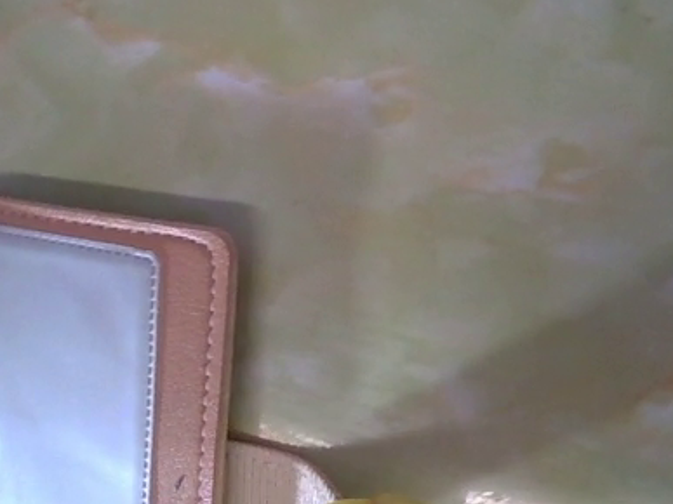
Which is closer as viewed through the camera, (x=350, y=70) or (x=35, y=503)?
(x=350, y=70)

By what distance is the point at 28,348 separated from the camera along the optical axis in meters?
0.138

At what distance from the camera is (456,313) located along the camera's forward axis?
4.48 inches

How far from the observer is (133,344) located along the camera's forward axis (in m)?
0.130

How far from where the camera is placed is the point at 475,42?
0.108m

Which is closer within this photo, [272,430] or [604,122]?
[604,122]

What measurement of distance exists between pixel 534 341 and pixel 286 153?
0.054 metres

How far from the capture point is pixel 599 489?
0.109 m

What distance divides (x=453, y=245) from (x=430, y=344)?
1.8 cm

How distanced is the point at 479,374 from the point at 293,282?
0.037 metres

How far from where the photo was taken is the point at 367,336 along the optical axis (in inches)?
4.72

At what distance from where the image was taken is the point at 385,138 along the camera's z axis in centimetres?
11.5

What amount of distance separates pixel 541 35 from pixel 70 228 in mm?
93

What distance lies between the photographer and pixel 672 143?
0.325 ft

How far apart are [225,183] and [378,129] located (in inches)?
1.22

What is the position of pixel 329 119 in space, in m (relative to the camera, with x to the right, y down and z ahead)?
(-0.001, -0.023, 0.118)

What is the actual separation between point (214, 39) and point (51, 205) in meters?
0.048

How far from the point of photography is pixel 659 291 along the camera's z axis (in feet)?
0.334

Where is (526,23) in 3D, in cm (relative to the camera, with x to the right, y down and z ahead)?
(2.9, -3.5, 10.4)

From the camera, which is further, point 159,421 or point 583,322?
point 159,421

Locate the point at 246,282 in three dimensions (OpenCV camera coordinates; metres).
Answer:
(-0.017, 0.006, 0.127)
